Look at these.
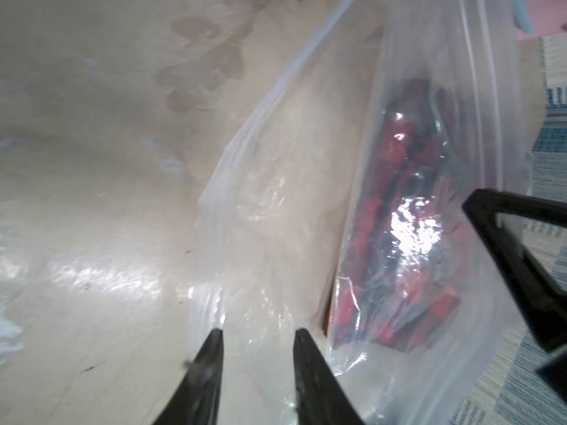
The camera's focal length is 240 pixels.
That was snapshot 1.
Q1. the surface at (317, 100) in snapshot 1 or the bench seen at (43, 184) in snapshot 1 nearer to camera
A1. The bench seen at (43, 184) in snapshot 1.

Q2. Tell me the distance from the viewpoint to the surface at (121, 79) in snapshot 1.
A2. 0.117 meters.

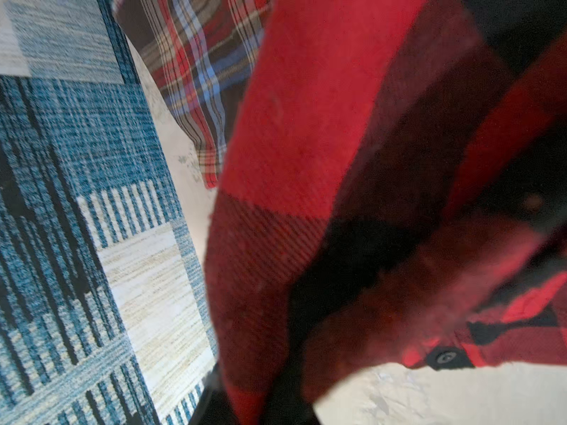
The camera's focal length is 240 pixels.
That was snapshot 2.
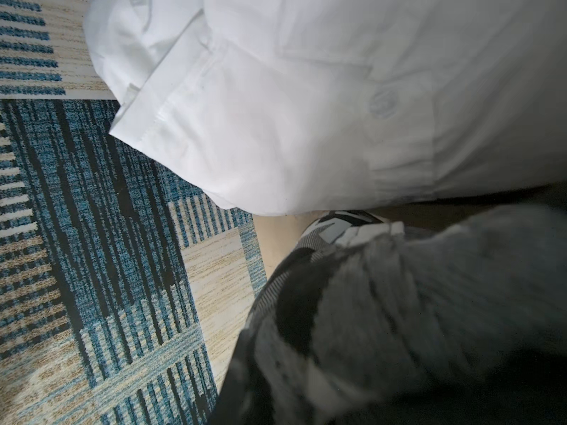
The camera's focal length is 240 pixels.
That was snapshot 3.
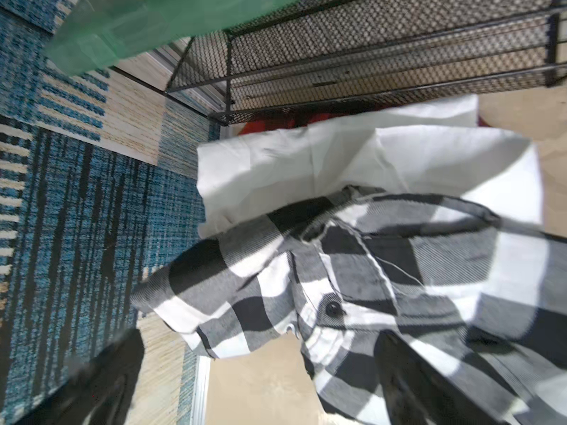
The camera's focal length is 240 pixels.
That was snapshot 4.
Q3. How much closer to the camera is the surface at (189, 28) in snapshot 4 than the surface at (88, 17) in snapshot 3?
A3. 0.066 meters.

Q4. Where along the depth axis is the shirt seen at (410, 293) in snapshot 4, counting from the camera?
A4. 0.173 meters.

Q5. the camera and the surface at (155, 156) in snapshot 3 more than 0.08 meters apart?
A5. Yep.

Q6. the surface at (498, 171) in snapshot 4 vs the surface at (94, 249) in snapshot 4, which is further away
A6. The surface at (94, 249) in snapshot 4.

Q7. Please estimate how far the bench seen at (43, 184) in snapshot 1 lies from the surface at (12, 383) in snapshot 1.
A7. 0.107 meters.

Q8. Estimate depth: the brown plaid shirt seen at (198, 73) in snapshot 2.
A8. 0.206 meters.

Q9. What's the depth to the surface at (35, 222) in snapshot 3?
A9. 0.241 meters.

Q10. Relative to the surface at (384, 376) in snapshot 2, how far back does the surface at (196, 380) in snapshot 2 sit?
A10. 0.163 meters.

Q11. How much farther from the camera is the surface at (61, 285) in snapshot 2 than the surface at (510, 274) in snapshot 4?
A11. 0.102 meters.

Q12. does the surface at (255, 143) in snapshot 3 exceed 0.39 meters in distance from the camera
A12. Nope.

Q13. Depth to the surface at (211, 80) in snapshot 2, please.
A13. 0.200 meters.

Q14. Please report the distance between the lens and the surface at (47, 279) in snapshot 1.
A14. 0.119 meters.

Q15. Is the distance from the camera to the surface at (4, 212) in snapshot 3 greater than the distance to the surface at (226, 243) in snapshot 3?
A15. Nope.

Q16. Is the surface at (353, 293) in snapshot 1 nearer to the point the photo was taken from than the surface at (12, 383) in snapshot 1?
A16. Nope.

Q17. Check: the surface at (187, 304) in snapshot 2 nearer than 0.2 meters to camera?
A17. Nope.

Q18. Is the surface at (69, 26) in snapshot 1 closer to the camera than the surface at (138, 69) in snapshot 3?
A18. Yep.

